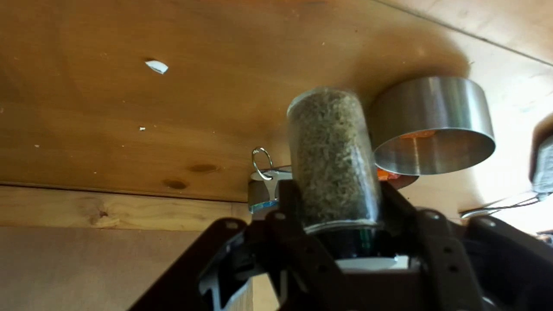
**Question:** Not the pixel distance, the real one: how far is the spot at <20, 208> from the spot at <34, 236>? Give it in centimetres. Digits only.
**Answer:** 3

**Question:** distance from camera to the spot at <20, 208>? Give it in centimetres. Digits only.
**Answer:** 33

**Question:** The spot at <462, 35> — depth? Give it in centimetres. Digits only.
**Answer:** 19

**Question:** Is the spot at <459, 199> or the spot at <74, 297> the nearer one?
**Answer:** spot at <74, 297>

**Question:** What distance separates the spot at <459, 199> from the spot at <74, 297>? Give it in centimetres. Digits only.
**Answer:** 50

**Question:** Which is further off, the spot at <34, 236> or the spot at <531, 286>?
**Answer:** spot at <34, 236>

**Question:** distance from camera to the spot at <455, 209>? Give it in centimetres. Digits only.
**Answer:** 51

